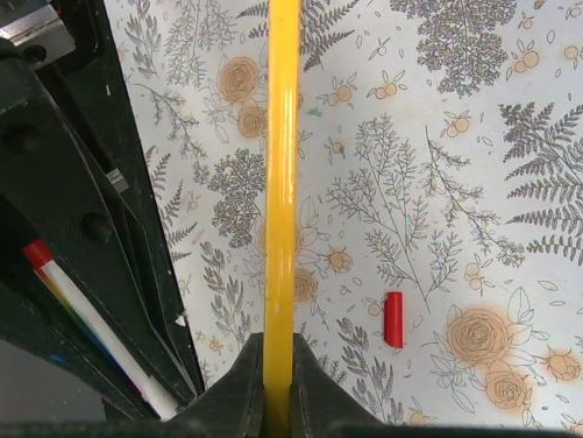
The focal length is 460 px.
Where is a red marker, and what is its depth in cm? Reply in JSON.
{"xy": [395, 302], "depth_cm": 34.3}
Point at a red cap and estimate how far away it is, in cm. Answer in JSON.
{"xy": [35, 251], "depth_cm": 14.4}
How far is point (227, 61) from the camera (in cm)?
40.2
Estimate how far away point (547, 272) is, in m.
0.310
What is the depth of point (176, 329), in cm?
42.6
